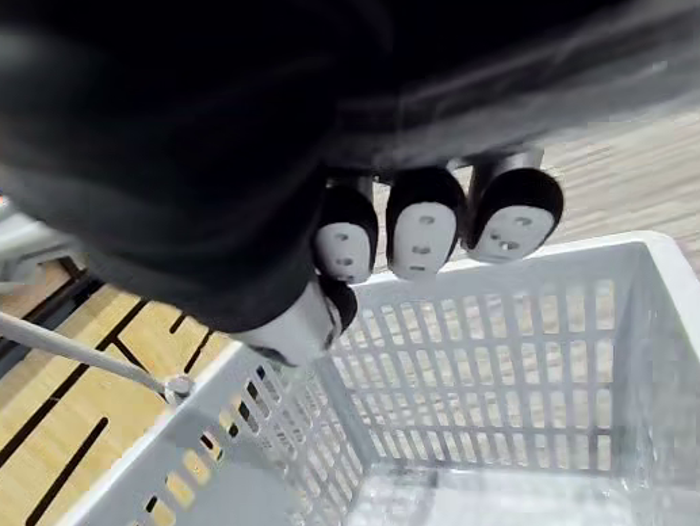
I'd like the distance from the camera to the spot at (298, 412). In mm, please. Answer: 316 mm.
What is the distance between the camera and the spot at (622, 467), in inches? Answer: 11.4 in.
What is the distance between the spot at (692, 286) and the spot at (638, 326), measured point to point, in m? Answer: 0.045 m.
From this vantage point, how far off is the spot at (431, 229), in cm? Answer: 9.1 cm.
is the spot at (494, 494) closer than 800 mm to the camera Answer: Yes.
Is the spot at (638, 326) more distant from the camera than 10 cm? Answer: Yes.
